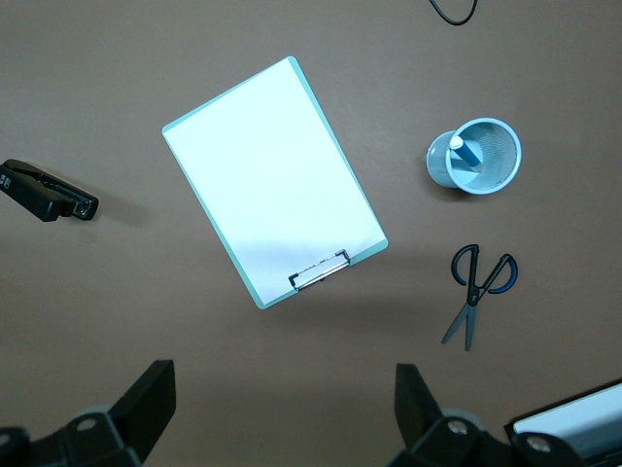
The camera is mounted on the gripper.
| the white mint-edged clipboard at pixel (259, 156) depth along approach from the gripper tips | 0.40 m |
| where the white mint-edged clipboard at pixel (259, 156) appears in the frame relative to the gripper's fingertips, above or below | above |
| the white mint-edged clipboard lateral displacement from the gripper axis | left 0.06 m |
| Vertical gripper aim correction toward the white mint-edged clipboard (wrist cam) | up |
